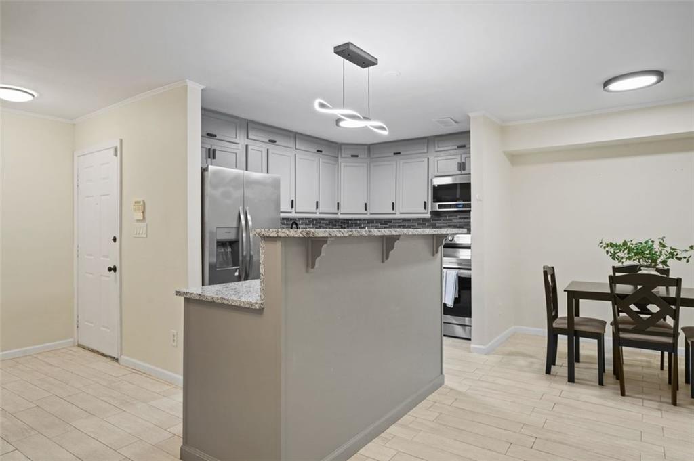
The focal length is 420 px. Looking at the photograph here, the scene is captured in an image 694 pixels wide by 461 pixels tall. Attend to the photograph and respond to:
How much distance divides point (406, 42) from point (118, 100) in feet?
9.36

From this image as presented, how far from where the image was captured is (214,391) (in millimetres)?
2250

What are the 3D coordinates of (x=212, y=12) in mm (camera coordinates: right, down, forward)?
(-752, -1220, 2367)

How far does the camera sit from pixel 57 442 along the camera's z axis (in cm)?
259

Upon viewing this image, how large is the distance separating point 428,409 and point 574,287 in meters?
1.80

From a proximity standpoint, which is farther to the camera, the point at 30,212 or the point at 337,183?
the point at 337,183

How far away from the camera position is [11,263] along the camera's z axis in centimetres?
434

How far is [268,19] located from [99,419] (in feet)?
9.28

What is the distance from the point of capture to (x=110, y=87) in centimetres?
363

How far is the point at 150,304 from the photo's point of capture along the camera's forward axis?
382 centimetres

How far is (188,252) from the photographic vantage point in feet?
11.3

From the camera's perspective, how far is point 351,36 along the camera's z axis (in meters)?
2.66

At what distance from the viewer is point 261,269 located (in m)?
2.01

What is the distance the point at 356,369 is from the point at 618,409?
200 cm

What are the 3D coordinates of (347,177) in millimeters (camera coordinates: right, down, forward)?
(5, -765, 6129)

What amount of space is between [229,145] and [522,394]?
363 cm

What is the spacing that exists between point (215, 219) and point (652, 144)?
451 centimetres

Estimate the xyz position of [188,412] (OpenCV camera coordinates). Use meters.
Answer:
(-0.89, 1.02, 2.38)

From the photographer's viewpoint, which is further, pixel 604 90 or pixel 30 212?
pixel 30 212

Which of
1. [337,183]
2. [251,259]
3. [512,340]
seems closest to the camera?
[251,259]

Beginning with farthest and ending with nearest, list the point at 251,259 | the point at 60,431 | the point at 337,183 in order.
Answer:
the point at 337,183, the point at 251,259, the point at 60,431

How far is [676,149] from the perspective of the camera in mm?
4359

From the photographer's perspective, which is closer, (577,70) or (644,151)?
(577,70)
